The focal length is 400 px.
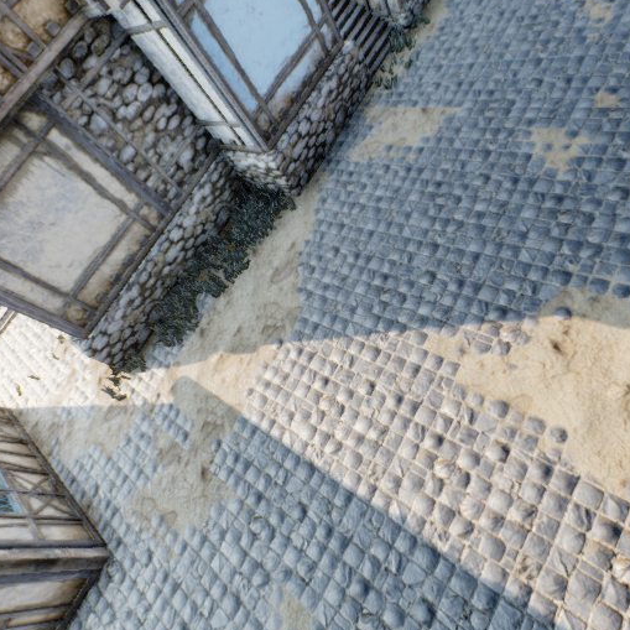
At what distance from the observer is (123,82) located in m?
7.51

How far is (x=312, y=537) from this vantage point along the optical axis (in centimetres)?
517

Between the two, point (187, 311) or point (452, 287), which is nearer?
point (452, 287)

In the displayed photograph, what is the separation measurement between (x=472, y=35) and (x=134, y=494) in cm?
1124

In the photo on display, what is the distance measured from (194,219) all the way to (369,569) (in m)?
7.47

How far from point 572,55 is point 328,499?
8495mm

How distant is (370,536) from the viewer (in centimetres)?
482

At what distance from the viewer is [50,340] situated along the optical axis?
429 inches

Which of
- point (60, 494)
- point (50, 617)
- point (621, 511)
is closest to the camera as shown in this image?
point (621, 511)

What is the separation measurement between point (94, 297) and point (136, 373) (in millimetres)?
1715

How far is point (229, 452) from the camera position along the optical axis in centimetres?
649

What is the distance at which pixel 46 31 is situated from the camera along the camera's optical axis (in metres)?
6.14

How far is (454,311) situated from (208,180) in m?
6.11

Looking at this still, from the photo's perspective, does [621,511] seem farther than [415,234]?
No

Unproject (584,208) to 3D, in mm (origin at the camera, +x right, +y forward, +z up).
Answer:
(3878, 5509, 1515)

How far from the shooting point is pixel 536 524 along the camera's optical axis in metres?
4.05

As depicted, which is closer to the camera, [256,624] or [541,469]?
[541,469]

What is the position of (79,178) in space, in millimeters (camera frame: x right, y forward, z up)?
(-4067, 7423, 2342)

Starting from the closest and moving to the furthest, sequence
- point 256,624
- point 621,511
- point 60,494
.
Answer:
point 621,511, point 256,624, point 60,494

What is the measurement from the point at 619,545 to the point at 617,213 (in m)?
4.19

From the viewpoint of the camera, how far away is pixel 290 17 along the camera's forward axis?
773 cm

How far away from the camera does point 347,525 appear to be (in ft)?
16.5

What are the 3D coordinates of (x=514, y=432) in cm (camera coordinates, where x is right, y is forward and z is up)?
(244, 459, -144)
